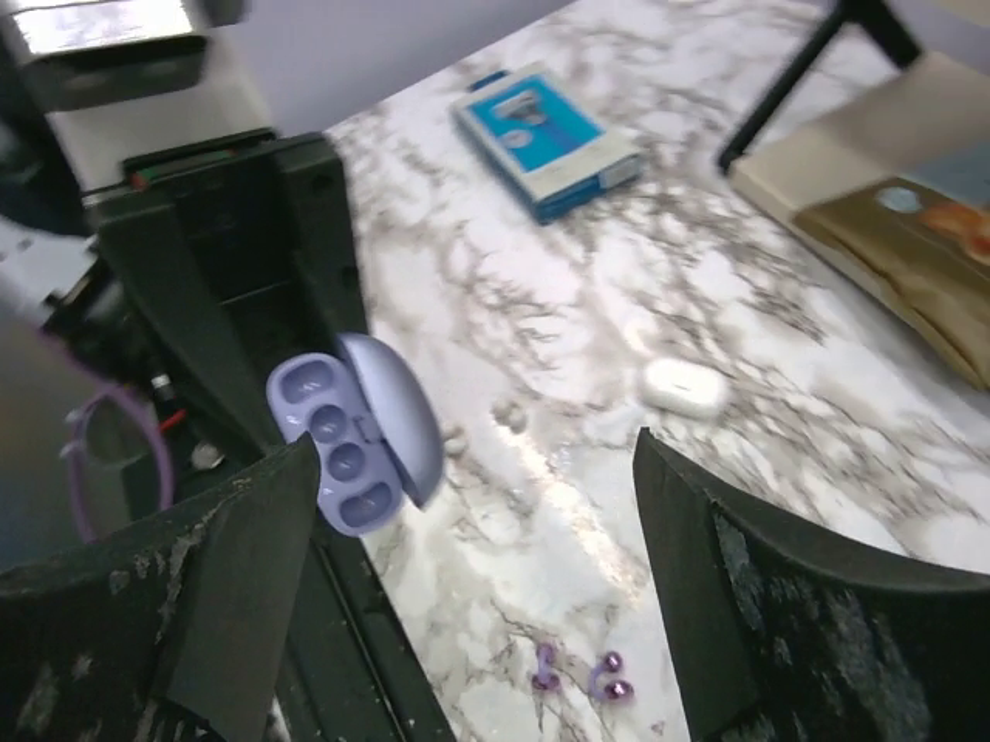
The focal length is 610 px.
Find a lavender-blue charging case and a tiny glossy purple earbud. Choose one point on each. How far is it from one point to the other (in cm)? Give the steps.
Lavender-blue charging case: pixel (362, 401), depth ~ 20.5 cm
Tiny glossy purple earbud: pixel (545, 680), depth ~ 37.7 cm
Gap across the image ~ 19.7 cm
Depth gap = 37.7 - 20.5 = 17.2 cm
Straight-line distance = sqrt(gap across the image**2 + depth gap**2) = sqrt(19.7**2 + 17.2**2) = 26.2 cm
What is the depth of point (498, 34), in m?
0.774
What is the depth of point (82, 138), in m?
0.171
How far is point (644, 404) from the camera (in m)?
0.467
